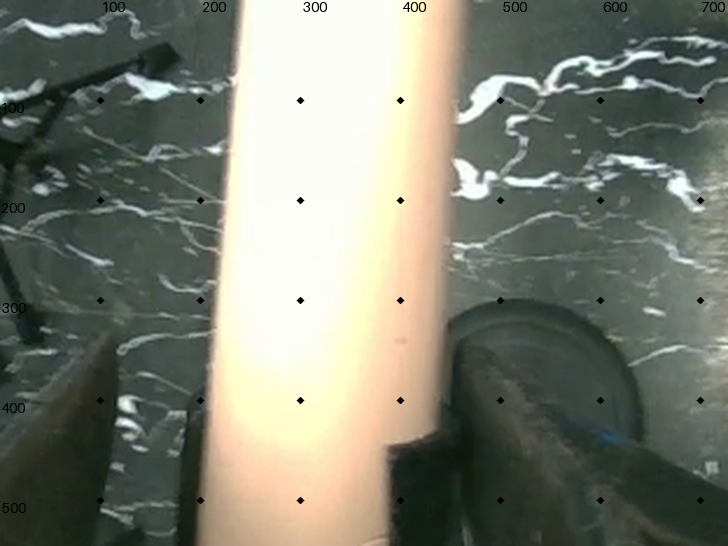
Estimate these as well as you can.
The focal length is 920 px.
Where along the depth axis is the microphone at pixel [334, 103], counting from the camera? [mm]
~116 mm.
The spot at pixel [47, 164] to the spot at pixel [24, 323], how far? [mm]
~92 mm.
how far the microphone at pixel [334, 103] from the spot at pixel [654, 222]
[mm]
~374 mm.
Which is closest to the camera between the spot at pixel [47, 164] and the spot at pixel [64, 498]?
The spot at pixel [64, 498].
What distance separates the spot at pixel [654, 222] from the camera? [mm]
~461 mm.
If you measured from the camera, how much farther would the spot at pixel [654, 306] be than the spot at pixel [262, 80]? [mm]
~339 mm.
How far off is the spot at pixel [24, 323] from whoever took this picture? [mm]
~486 mm.
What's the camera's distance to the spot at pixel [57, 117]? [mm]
~508 mm.
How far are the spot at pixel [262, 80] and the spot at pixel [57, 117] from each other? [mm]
~426 mm.
